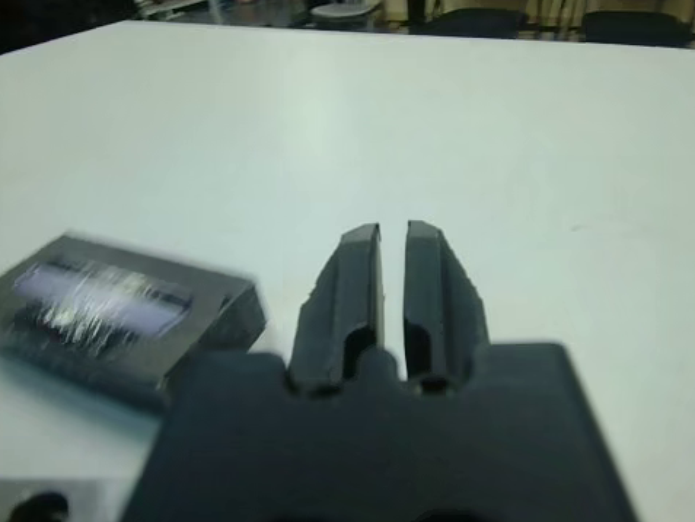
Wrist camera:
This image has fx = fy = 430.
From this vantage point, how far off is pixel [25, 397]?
0.183 m

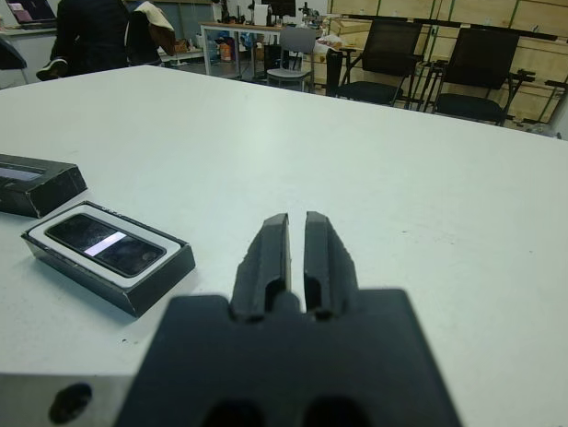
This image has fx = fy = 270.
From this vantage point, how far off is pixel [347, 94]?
2.121 m

